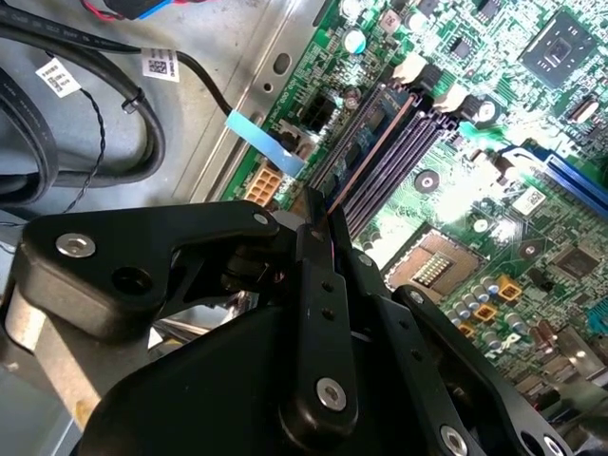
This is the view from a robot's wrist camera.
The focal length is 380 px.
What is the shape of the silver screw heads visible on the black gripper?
They are round.
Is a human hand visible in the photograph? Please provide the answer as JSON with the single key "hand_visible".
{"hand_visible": false}
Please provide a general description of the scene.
A black mechanical gripper with silver screws extends over a green circuit board covered in electronic components. The board sits within a metal enclosure, and its long, parallel slots lie just beyond the tip of the gripper. Black cables with white labels run along the bare metal surface on the left.
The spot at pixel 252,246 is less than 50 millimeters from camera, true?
no
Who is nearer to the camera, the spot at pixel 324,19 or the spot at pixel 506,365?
the spot at pixel 324,19
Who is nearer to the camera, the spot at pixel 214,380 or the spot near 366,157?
the spot at pixel 214,380
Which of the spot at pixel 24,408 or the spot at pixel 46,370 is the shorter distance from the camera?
the spot at pixel 46,370
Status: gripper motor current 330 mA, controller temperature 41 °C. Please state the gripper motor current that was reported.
330 mA
